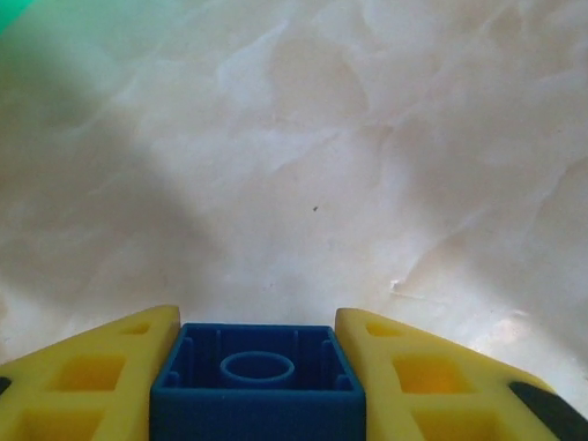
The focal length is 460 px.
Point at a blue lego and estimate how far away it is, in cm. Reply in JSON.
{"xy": [208, 406], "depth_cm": 6.6}
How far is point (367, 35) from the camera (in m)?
0.108
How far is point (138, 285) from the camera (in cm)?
10.4
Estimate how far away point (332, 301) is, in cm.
10.5
